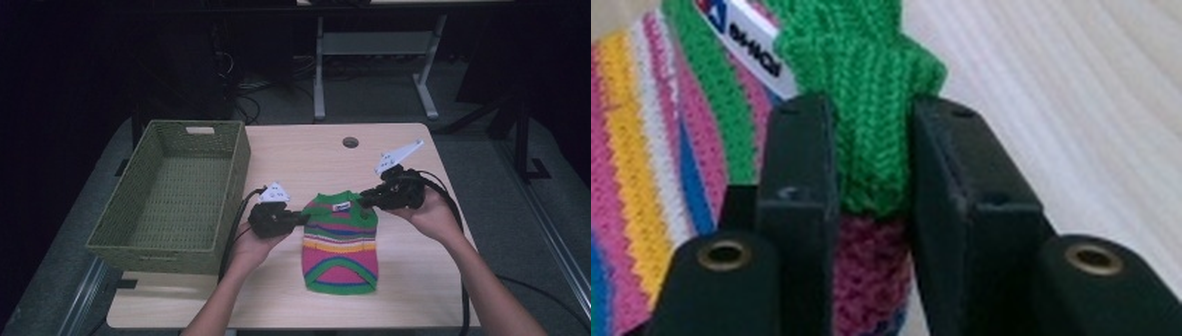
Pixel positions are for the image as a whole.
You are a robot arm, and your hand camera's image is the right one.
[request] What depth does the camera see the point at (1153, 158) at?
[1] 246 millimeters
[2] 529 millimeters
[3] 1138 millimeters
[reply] [1] 246 millimeters
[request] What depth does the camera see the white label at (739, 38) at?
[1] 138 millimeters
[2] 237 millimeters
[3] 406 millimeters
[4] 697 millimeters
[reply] [1] 138 millimeters
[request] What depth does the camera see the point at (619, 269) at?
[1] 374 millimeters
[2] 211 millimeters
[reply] [2] 211 millimeters
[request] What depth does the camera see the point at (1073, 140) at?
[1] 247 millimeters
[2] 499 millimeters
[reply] [1] 247 millimeters
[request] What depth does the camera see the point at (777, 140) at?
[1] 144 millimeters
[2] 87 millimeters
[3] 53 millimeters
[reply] [2] 87 millimeters
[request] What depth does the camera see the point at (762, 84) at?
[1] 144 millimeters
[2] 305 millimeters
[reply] [1] 144 millimeters
